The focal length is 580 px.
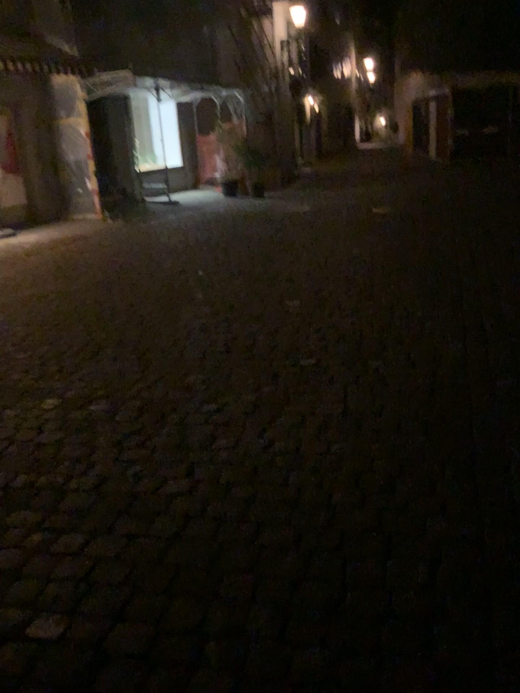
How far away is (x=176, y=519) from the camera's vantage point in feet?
7.33

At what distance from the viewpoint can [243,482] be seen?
242 centimetres

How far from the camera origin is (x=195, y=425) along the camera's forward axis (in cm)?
293

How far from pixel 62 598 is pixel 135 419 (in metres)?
1.23

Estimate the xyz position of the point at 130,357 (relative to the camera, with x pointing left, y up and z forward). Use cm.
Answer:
(88, -13, 394)

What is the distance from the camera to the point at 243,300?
16.1ft

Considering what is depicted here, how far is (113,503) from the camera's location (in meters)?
2.39

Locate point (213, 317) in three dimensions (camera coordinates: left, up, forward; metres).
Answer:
(0.35, 0.18, 4.58)

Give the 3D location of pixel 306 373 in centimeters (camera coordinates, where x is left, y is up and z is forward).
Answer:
(-27, -20, 336)

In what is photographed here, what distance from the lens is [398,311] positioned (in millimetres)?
4164

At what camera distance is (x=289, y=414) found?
2.92 meters

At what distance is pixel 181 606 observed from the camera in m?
1.82

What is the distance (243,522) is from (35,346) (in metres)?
2.83

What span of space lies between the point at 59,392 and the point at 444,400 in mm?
2223

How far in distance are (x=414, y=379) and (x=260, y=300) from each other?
1.99 meters

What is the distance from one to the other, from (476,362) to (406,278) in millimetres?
1847

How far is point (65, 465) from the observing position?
272cm
